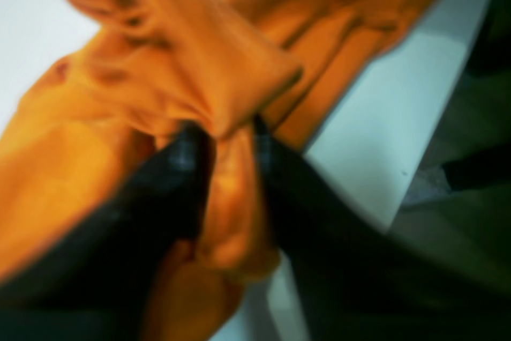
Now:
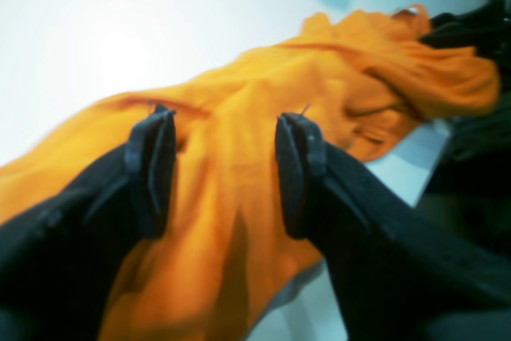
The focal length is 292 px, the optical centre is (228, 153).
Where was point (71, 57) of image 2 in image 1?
[27, 38]
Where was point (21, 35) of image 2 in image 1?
out of view
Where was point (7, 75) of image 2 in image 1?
out of view
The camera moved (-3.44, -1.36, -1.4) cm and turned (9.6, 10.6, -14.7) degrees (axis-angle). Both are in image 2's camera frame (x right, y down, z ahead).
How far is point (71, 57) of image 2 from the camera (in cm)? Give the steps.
Match in image 1: (27, 38)
Lens distortion: small
With the camera's turn undone = (27, 38) rotated by (-9.6, -10.6, 14.7) degrees = (-11, 22)
Disparity in x = -11 - 71 = -82 px
Pixels from centre = -11 - 228 = -239 px
Depth = (focal length * move right - pixels from centre * move ahead) / disparity = (292 * (-3.44) - (-239) * (-1.4)) / (-82) = (-1004.48 - 334.6) / (-82) = -1339.08 / (-82) = 16.3 cm
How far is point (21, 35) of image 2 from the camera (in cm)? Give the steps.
Match in image 1: out of view, so can't triangulate
Depth ~ 15.4 cm
